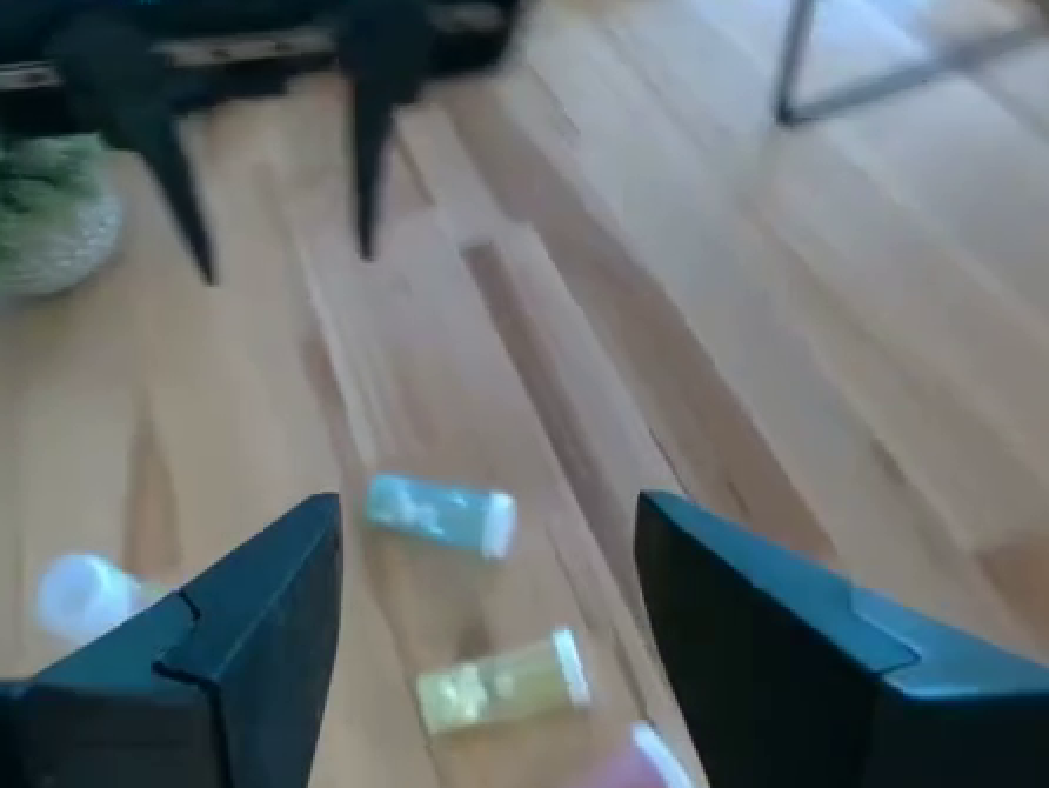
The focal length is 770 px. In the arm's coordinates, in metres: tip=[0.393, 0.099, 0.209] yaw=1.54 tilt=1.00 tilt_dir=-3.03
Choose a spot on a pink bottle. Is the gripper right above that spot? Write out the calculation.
Pink bottle: pixel (640, 782)
Going straight down, the gripper lands at: (584, 776)
Gap right in the picture: about 0.020 m
Gap up in the picture: about -0.003 m
Picture right, in the arm's axes = (cos(yaw), sin(yaw)) = (cos(1.54), sin(1.54)) = (0.031, 1.000)
Picture up, in the arm's axes = (-sin(yaw), cos(yaw)) = (-1.000, 0.031)
Move = gap right * picture right + gap up * picture up = 0.020 * (0.031, 1.000) + (-0.003) * (-1.000, 0.031) = (0.004, 0.020) m
Target = tip + move = (0.393, 0.099) + (0.004, 0.020) = (0.397, 0.119) m
Distance to move = sqrt(0.004^2 + 0.020^2) = 0.02040 m
Lined up (within 0.02 m)? 0.02040 >= 0.02, so no
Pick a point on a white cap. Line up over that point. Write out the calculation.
White cap: pixel (88, 591)
Going straight down, the gripper lands at: (584, 776)
Gap right in the picture: about -0.179 m
Gap up in the picture: about 0.059 m
Picture right, in the arm's axes = (cos(yaw), sin(yaw)) = (cos(1.54), sin(1.54)) = (0.031, 1.000)
Picture up, in the arm's axes = (-sin(yaw), cos(yaw)) = (-1.000, 0.031)
Move = gap right * picture right + gap up * picture up = -0.179 * (0.031, 1.000) + 0.059 * (-1.000, 0.031) = (-0.065, -0.177) m
Target = tip + move = (0.393, 0.099) + (-0.065, -0.177) = (0.328, -0.078) m
Distance to move = sqrt((-0.065)^2 + (-0.177)^2) = 0.189 m
Lined up before moving (within 0.02 m)? 0.189 >= 0.02, so no
